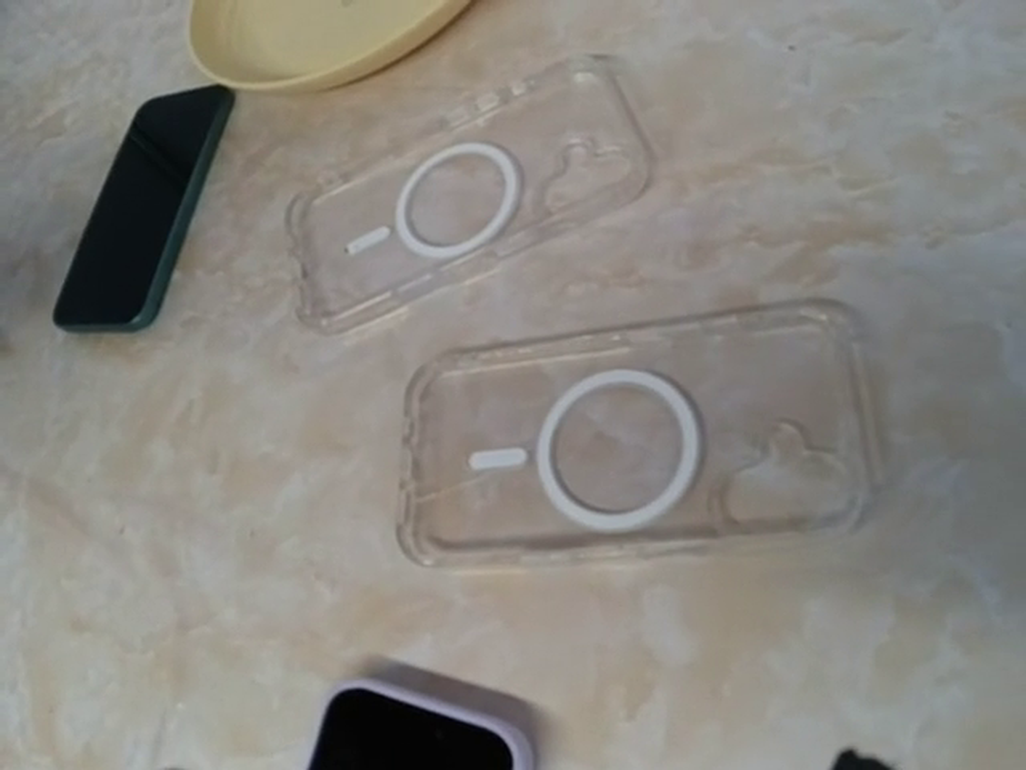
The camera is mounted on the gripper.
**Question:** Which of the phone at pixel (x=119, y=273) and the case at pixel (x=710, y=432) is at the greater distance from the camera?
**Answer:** The phone is deeper.

